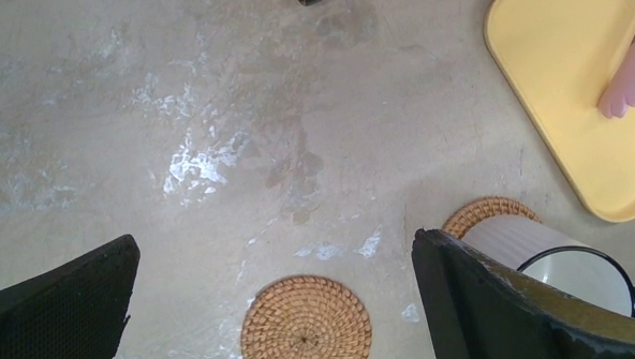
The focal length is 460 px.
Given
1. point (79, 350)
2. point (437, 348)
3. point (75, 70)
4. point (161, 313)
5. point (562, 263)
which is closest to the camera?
point (79, 350)

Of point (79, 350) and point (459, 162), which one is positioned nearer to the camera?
point (79, 350)

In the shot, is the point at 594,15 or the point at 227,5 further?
the point at 594,15

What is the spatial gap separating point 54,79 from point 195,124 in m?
0.11

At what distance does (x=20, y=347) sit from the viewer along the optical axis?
8.4 centimetres

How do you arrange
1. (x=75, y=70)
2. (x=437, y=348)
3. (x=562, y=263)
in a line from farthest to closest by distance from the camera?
(x=75, y=70), (x=562, y=263), (x=437, y=348)

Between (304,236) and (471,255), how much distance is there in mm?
267

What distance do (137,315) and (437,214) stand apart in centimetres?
25.7

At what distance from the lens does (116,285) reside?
0.13 meters

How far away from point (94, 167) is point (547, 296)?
0.34m

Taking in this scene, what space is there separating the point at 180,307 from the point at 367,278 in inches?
6.05

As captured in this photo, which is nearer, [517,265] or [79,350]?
[79,350]

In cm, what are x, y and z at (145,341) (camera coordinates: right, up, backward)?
(-13.9, -13.1, -37.3)

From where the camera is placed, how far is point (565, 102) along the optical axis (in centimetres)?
38.2

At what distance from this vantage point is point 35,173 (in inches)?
13.60

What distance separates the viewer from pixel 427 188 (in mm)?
382

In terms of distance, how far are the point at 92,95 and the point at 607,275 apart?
1.246ft

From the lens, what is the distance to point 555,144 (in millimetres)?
383

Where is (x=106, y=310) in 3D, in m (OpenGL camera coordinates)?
(-0.055, -0.034, -0.121)

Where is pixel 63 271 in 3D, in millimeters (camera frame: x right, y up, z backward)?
(-58, -21, -104)

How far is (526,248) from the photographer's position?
1.008 feet

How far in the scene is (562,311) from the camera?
0.08 m

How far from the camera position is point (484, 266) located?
0.11m
